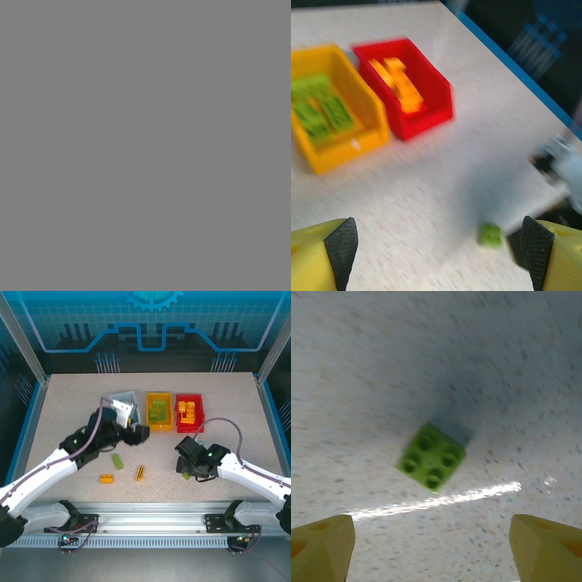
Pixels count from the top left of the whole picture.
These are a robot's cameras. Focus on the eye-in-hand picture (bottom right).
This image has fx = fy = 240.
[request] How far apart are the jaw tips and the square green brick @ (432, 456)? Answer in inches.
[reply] About 2.0in.
